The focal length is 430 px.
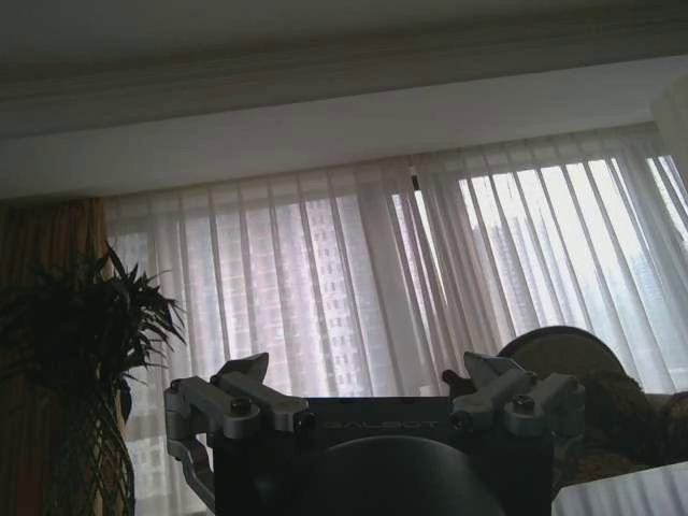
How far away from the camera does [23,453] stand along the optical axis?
210.2cm

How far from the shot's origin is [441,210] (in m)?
2.76

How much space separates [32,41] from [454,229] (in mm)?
2300

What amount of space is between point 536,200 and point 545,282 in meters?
0.56

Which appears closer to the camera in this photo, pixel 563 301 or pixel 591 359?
pixel 591 359

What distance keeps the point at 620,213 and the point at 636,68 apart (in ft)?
3.35

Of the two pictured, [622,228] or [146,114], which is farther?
[622,228]

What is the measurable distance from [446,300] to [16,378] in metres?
2.40

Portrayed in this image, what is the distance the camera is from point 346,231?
265.3cm

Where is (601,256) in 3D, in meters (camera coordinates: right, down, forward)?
(1.644, -0.046, 2.710)

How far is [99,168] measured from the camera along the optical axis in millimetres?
2156

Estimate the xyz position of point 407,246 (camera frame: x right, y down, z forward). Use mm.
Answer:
(385, -106, 2660)

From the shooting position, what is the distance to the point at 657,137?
298.0 centimetres

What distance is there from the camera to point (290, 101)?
1.91 metres

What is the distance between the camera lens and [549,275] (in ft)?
8.77

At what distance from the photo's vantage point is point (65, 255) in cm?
237.2

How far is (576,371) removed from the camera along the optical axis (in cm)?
177.3

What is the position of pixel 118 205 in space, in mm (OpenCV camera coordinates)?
(-1409, -357, 2593)

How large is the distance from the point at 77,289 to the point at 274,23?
4.398 ft

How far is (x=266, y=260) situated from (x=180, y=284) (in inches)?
20.88
